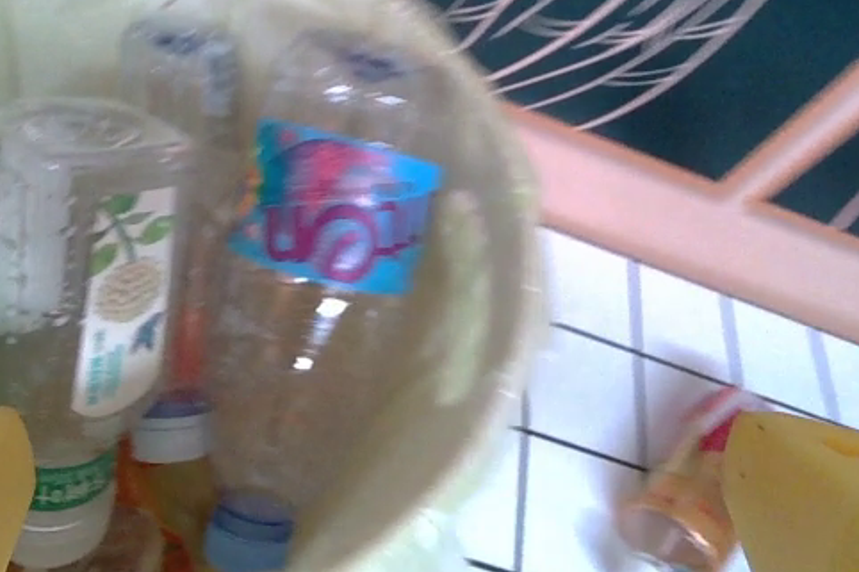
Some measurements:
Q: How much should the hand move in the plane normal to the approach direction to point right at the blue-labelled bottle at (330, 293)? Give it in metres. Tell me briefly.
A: Go 0.014 metres to the left and 0.065 metres down.
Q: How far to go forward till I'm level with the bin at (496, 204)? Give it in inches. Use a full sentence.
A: In the pointing direction, the distance still to close between the jaws and the bin at (496, 204) is 5.8 inches.
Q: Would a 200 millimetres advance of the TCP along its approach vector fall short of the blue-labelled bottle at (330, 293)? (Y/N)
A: N.
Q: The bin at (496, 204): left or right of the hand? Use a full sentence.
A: Aligning the TCP with the bin at (496, 204) requires a shift to the right.
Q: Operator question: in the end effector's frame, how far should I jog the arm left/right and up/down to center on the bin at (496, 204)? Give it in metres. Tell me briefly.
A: Shift 0.042 metres to the right and 0.042 metres down.
